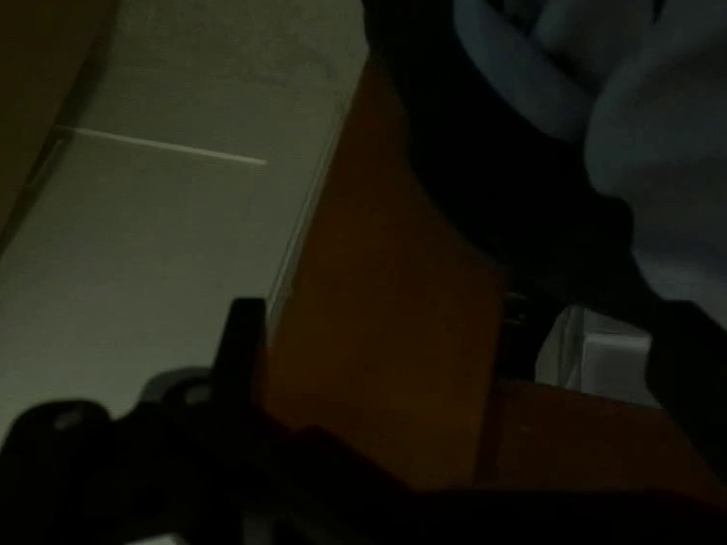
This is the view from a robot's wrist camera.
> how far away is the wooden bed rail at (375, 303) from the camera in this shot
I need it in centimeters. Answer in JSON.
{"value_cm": 24.5}
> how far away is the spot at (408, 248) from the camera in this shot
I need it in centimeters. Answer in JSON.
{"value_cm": 25.4}
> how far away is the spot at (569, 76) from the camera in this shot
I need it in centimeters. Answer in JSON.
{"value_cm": 21.7}
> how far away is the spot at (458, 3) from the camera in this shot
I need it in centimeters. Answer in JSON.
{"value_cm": 23.0}
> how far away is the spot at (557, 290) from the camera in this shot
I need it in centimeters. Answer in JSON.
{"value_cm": 22.3}
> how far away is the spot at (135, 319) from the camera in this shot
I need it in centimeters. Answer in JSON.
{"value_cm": 109.7}
